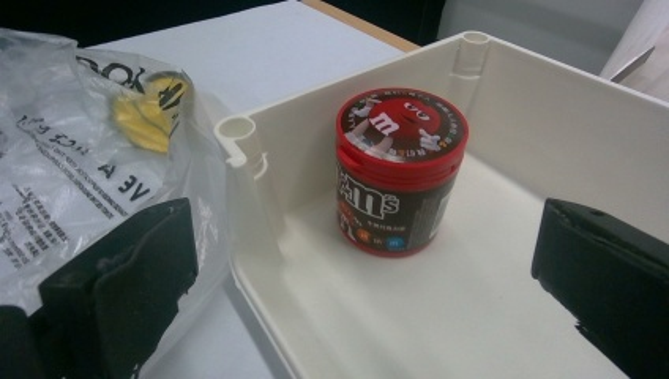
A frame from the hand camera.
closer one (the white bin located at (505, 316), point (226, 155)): point (226, 155)
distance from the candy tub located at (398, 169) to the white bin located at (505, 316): 99 mm
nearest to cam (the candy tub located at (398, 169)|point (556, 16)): the candy tub located at (398, 169)
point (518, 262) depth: 196 mm
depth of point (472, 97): 244 mm
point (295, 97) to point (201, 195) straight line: 67 mm
